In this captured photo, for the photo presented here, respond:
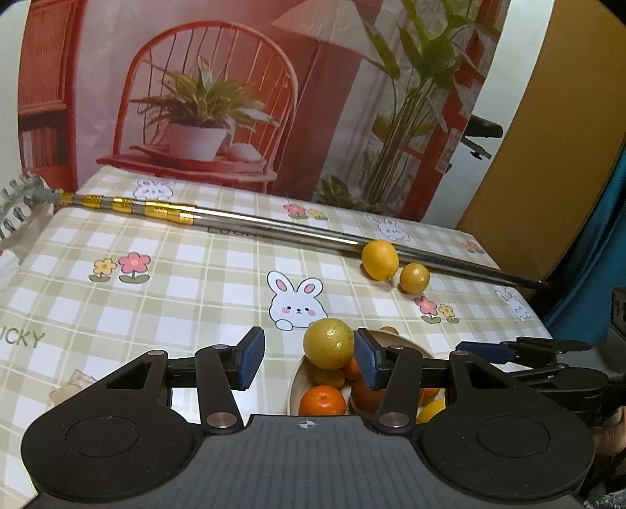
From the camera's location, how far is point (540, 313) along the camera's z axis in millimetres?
645

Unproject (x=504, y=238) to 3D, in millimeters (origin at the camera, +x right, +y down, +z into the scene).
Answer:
(521, -70, 650)

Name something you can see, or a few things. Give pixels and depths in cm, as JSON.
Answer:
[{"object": "tangerine", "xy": [323, 400], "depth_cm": 21.7}, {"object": "checked tablecloth", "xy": [156, 296], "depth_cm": 28.3}, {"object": "pale bowl", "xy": [294, 385], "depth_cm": 23.5}, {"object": "yellow-green citrus", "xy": [328, 344], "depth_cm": 22.8}, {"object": "long metal pole", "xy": [273, 228], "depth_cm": 40.8}]

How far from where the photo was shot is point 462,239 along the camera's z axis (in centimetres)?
65.0

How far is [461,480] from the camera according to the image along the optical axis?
0.038m

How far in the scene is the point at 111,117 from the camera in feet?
1.585

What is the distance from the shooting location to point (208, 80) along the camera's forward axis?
502mm

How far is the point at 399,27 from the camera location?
19.24 inches

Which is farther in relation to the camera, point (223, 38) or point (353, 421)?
point (223, 38)

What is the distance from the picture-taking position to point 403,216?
85.7cm

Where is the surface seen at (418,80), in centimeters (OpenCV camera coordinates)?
(27.6, -46.0, 58.9)

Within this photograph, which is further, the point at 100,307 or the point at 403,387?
the point at 100,307

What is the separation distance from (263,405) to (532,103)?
2.766 feet

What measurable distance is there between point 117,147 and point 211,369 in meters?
0.685

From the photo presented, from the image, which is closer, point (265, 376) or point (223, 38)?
point (265, 376)

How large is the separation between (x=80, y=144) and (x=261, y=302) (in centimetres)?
60.7

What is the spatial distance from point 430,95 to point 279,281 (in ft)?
2.085

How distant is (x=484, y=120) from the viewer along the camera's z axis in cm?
79.7
